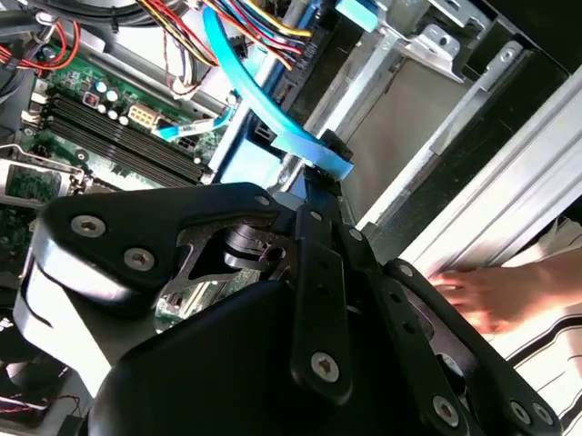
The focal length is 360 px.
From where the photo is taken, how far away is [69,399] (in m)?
0.311

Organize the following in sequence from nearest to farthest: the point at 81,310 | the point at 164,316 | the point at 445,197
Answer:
the point at 81,310, the point at 445,197, the point at 164,316

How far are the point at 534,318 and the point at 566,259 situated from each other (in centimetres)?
7.8

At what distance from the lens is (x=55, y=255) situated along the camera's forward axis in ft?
0.214

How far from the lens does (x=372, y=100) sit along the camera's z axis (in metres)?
0.315

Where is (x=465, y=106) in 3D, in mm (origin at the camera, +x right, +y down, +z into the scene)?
(76, -47, 154)

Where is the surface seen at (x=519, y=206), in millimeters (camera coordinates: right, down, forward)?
(247, -10, 382)

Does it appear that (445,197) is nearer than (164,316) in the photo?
Yes

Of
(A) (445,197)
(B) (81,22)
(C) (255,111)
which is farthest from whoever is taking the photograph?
(B) (81,22)

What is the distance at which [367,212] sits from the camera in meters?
0.183

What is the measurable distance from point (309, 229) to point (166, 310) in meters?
0.362

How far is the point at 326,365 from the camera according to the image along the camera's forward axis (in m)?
0.065

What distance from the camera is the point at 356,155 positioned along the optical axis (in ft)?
0.984

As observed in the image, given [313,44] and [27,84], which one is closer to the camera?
[313,44]

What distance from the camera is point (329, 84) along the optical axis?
0.163 m

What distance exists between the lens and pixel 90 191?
0.345m

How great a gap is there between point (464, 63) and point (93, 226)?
0.480ft

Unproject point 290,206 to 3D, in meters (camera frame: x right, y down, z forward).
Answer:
(0.000, -0.003, 0.132)

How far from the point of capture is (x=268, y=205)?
0.114 m

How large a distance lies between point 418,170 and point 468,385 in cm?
10.2

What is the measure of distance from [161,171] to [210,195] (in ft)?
0.810

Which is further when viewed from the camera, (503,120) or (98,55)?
(98,55)

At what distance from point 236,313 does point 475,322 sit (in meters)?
0.391
